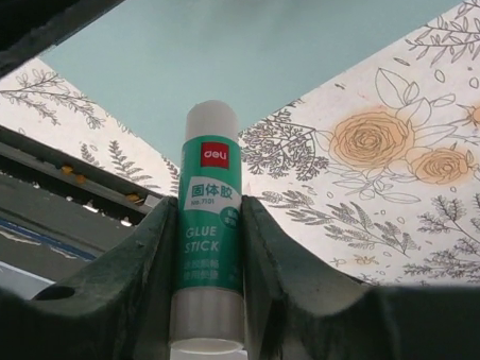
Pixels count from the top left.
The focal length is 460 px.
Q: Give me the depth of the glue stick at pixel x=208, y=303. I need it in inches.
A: about 4.5 inches
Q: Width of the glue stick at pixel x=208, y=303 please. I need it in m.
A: about 0.016 meters
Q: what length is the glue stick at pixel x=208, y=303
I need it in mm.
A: about 76 millimeters
